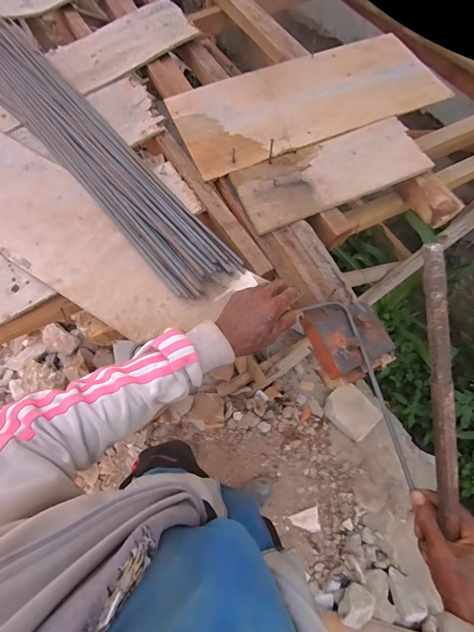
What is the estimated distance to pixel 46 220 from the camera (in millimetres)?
587

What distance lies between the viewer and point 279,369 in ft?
4.615

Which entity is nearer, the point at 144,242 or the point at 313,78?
the point at 144,242

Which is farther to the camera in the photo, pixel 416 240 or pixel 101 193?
pixel 416 240

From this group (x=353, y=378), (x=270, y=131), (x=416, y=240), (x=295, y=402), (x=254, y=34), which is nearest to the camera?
(x=353, y=378)

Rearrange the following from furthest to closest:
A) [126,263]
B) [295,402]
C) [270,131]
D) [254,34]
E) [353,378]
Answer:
[295,402] > [254,34] > [270,131] > [126,263] > [353,378]

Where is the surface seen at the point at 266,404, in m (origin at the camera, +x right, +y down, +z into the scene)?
(0.136, 0.404, 1.433)

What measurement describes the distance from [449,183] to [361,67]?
330 mm

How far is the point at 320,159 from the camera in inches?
24.43

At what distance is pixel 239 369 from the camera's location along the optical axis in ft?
4.678

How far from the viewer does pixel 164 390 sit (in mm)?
383

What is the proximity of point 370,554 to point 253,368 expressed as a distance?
845mm

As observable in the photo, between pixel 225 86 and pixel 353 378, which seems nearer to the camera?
pixel 353 378

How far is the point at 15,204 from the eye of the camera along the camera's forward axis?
604mm

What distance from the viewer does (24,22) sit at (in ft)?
2.867

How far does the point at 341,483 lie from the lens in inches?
52.13

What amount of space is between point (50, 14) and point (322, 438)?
5.582 ft

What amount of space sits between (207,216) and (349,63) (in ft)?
1.681

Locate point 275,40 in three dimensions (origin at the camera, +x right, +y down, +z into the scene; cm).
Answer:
(9.9, -70.7, 81.0)

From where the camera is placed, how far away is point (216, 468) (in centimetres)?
143.5

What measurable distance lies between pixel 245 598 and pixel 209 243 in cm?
46.0

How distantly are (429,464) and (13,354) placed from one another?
1.989m

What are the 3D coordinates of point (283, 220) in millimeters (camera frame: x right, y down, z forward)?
(84, -172, 568)
